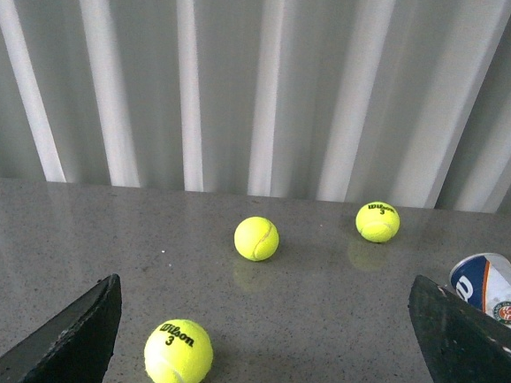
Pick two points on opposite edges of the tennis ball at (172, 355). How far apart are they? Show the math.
Real span ~ 6.7 cm
Edges: (144, 355), (213, 355)
Apparent span = 213 - 144 = 69 px
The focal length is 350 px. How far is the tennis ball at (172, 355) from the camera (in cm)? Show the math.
Distance from the camera = focal length * real span / apparent span = 350 * 6.7 / 69 = 34.0 cm
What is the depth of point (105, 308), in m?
0.088
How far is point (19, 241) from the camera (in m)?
0.556
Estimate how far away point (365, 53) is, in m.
0.566
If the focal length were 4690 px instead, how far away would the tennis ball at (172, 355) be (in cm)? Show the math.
Distance from the camera = focal length * real span / apparent span = 4690 * 6.7 / 69 = 455.4 cm
